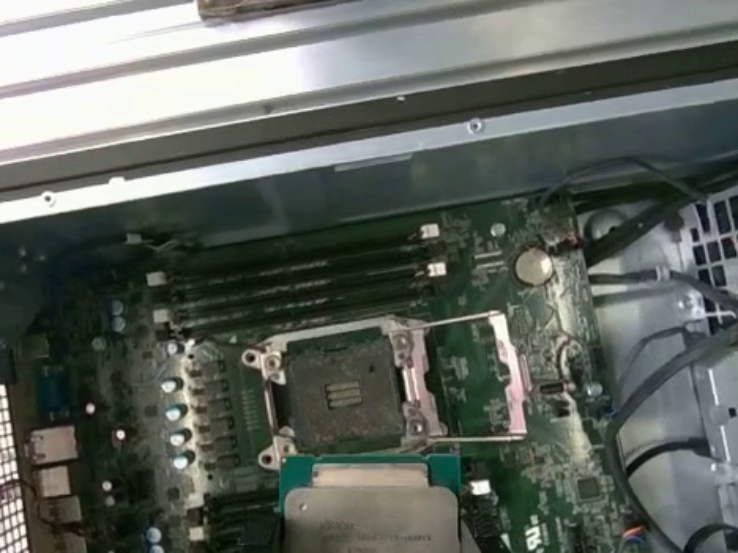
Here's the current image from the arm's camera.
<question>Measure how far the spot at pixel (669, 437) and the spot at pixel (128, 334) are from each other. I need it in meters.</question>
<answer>roughly 0.307 m</answer>
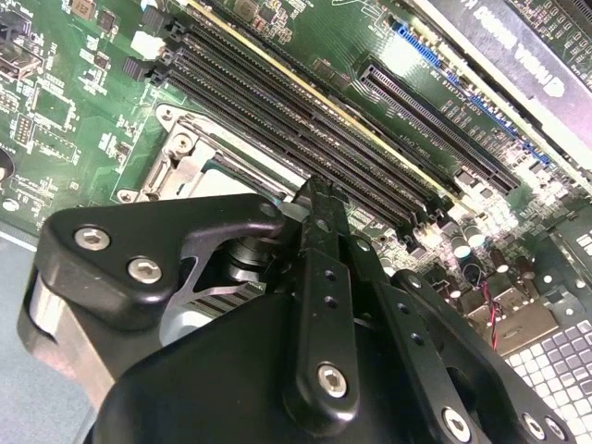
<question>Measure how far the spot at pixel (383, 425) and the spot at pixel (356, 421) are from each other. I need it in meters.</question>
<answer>roughly 0.006 m</answer>
